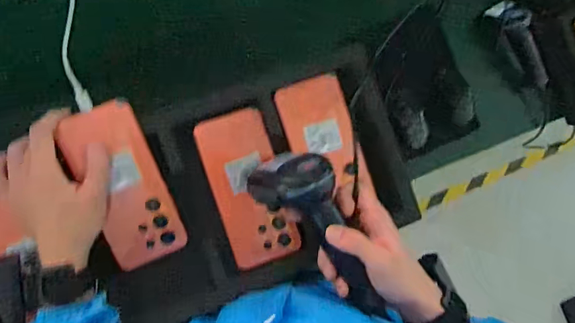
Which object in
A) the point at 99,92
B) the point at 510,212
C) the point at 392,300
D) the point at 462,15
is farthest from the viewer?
the point at 510,212

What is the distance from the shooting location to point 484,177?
1.606 meters

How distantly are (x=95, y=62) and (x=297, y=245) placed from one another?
11.35 inches

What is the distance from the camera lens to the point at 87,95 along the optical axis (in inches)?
18.79

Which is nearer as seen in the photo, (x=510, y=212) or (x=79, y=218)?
(x=79, y=218)

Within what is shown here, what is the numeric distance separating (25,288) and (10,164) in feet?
0.400

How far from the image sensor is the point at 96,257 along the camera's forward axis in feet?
1.609

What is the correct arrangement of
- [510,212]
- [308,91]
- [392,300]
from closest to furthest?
[392,300] → [308,91] → [510,212]

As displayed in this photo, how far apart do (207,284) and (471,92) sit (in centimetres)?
61.5

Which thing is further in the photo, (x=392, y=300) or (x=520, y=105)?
(x=520, y=105)

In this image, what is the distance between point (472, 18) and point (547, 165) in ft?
3.364

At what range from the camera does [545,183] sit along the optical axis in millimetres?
1676

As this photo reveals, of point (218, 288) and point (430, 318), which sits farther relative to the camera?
point (218, 288)

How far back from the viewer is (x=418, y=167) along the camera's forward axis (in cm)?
86.4

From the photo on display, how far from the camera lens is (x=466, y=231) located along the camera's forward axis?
161.3cm

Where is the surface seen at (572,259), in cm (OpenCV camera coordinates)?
(105.3, 36.2, 174.2)

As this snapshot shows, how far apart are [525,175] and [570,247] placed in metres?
0.382

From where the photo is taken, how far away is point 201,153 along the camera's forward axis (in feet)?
1.705

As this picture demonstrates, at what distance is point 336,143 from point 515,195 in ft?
4.169

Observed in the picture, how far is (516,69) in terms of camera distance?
0.874 m

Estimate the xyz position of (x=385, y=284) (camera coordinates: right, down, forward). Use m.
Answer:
(0.088, 0.111, 0.422)

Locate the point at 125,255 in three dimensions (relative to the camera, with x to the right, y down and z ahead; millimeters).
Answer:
(-172, 100, 501)

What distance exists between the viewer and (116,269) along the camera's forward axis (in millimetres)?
500
